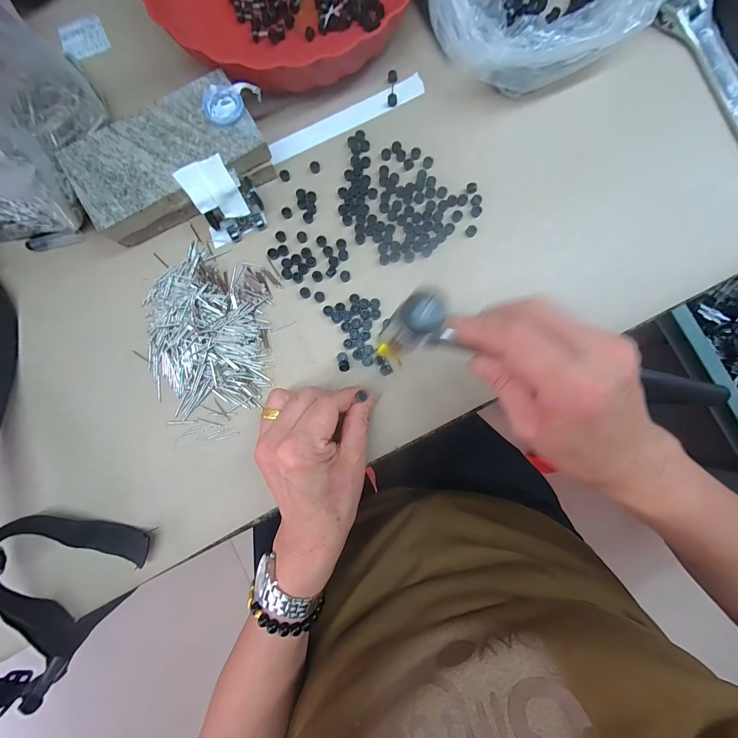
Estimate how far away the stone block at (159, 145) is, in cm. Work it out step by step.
Opposite edges: (81, 205), (253, 119)
Real size ≈ 16.3 cm
Size in pixels = √((253 − 81)² + (205 − 119)²) = 192 px
Focal length ≈ 320 px
Depth = focal length × real size ÷ size in pixels = 320 × 16.3 ÷ 192 = 27.2 cm
